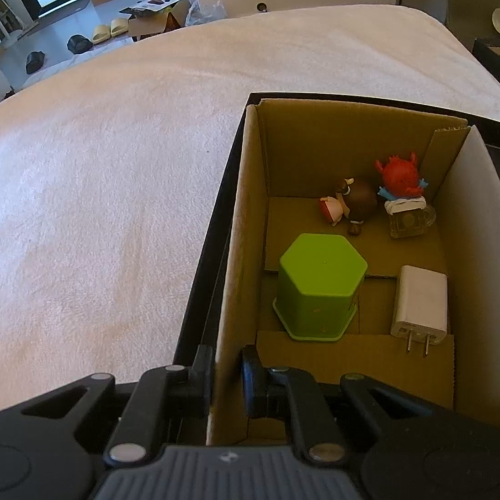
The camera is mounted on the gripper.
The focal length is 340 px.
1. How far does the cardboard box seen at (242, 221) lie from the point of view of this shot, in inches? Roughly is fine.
approx. 6 in
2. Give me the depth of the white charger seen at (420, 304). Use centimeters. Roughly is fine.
approx. 17 cm
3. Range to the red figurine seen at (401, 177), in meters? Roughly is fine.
approx. 0.18 m
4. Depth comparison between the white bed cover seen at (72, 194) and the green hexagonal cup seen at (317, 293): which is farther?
the white bed cover
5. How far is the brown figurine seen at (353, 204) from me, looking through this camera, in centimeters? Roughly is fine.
approx. 20 cm
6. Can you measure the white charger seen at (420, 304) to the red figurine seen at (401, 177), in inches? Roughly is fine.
approx. 3 in
